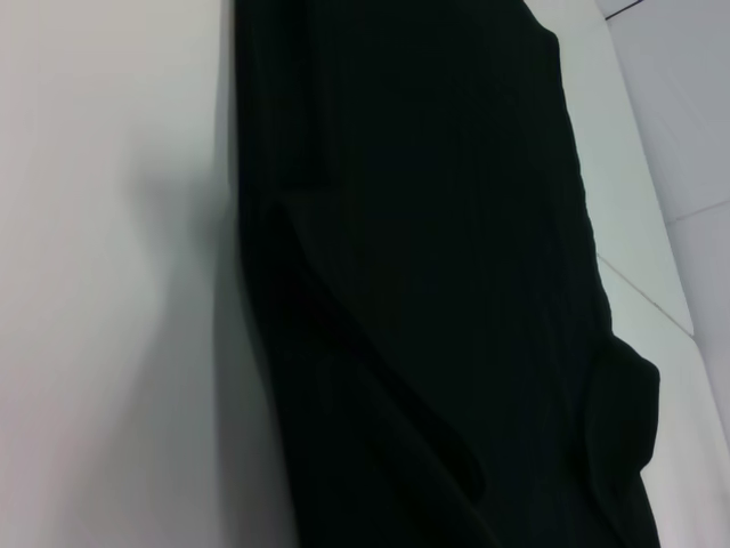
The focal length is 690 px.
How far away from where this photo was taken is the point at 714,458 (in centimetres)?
82.8

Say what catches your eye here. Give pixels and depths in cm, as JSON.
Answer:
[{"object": "shirt", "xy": [434, 287], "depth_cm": 39.4}, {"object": "table", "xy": [104, 287], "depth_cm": 22.8}]

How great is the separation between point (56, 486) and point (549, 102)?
0.627 metres

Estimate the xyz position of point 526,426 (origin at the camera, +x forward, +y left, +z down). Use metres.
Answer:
(0.432, -0.104, 0.091)

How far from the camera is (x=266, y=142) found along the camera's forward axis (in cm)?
31.1

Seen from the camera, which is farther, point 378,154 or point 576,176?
point 576,176

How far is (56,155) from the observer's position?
0.228 meters

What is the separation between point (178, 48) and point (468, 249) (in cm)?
22.6

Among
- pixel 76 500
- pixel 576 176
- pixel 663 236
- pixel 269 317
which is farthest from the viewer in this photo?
pixel 663 236

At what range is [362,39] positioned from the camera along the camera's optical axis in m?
0.424

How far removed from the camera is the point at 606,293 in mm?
654

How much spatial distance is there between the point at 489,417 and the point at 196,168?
0.221 metres

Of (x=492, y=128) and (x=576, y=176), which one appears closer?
(x=492, y=128)

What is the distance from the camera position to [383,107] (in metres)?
0.416

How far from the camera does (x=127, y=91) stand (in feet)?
0.858

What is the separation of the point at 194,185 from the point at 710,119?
99.7 centimetres

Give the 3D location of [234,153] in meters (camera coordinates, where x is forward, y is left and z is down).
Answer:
(0.303, 0.053, -0.054)

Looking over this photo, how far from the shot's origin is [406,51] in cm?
47.1
